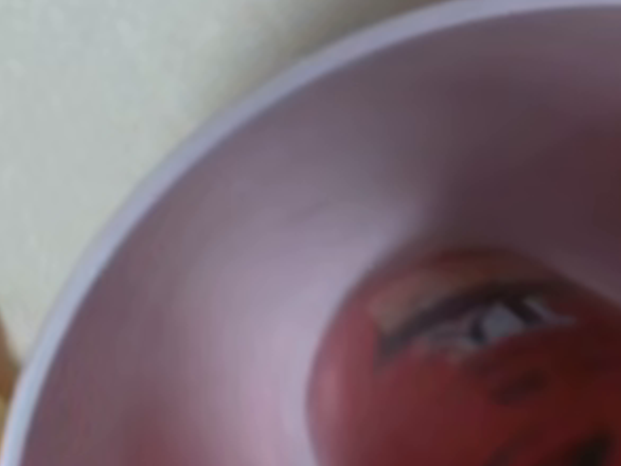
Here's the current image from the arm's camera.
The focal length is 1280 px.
Prompt: Work out how far the bowl at (174, 367) is from the surface at (81, 246).
1: 6.4 cm 2: 3.5 cm
Response: 2

Prompt: From this vantage point, how far off is the bowl at (174, 367)?
1: 13.8 cm 2: 21.1 cm 3: 32.2 cm 4: 9.1 cm
Response: 2

Prompt: Estimate how far the surface at (338, 384) lies from the surface at (263, 365) in the physical scene.
1: 0.6 cm 2: 1.9 cm 3: 1.1 cm 4: 3.2 cm
Response: 4

Prompt: Give me the difference in range between the surface at (117, 47) and the surface at (338, 384), the first being farther.
1: 15.6 cm 2: 5.2 cm 3: 9.0 cm 4: 3.0 cm
Response: 4

Prompt: From this vantage point, how far off is the surface at (62, 431)?
1: 4.3 cm 2: 8.7 cm 3: 17.6 cm
Response: 3

